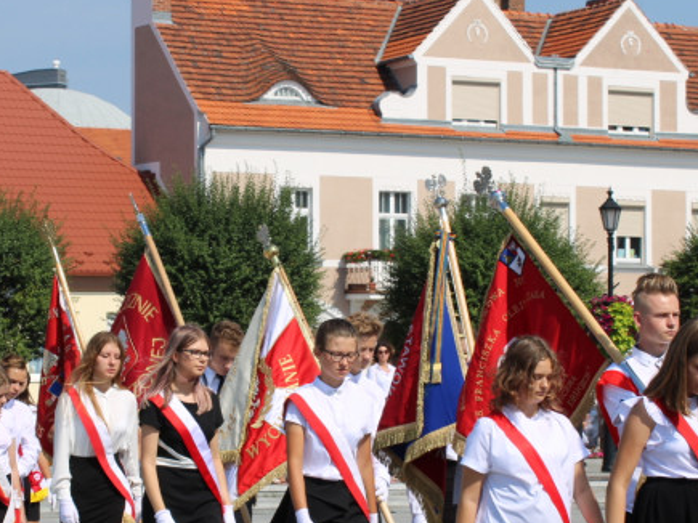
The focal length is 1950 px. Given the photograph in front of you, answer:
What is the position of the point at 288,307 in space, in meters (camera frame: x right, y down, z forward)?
(-0.34, 0.25, 10.81)

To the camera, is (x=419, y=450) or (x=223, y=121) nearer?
(x=419, y=450)

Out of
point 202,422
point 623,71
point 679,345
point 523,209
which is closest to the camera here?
point 679,345

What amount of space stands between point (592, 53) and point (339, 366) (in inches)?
1632

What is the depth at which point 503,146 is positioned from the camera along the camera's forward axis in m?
47.7

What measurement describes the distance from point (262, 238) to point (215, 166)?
1272 inches

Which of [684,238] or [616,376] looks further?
[684,238]

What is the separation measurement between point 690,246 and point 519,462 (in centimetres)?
3867

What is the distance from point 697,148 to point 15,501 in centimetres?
4065

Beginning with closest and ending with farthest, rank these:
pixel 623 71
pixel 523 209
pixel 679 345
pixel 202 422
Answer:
pixel 679 345, pixel 202 422, pixel 523 209, pixel 623 71

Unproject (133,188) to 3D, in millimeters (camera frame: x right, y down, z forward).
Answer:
(-4989, -1697, 45161)

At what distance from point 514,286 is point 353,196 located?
3612cm

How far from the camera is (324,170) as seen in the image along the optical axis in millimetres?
45472

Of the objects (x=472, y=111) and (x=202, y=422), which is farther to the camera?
(x=472, y=111)

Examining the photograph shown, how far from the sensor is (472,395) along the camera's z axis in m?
9.51

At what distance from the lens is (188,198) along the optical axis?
39.7 m

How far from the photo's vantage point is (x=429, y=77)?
47217 millimetres

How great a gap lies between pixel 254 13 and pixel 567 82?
8027 millimetres

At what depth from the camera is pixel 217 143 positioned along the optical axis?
145 feet

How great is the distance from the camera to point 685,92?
169ft

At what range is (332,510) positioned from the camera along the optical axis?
29.0 feet

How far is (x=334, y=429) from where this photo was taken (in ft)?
29.2

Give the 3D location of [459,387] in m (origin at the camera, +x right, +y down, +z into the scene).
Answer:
(0.60, 0.68, 10.59)
